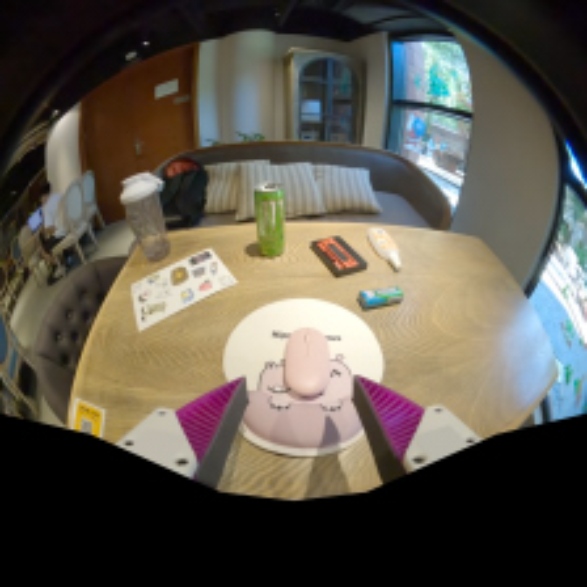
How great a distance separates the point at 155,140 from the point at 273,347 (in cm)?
324.2

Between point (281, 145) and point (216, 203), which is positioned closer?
point (216, 203)

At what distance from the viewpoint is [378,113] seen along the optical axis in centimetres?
170.4

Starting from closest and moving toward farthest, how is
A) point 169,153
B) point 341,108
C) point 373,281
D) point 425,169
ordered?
point 373,281, point 425,169, point 341,108, point 169,153

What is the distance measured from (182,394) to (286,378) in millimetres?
151

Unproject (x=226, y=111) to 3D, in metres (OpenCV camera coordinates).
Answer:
(-0.816, -2.203, 2.017)

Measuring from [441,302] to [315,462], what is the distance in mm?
377

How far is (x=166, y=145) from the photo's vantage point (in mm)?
2164

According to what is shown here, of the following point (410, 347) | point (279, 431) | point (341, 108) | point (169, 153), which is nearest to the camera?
point (279, 431)

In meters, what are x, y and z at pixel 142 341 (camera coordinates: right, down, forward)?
(-0.260, 0.085, 0.325)

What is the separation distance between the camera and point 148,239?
0.437 meters

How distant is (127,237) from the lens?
2215mm

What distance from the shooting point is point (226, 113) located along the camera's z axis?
2.040 metres

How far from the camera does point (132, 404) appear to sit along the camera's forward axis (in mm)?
243

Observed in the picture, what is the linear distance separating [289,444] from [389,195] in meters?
1.540

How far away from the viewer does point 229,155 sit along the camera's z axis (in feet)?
4.276

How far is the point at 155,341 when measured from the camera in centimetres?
32.9

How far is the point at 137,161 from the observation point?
2157 millimetres

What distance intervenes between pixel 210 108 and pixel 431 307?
3014 millimetres

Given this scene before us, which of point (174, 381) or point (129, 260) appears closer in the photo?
point (174, 381)

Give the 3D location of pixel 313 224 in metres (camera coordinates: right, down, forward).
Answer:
(0.052, -0.186, 0.600)

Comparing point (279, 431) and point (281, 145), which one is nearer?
point (279, 431)

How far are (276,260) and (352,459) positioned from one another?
395 millimetres
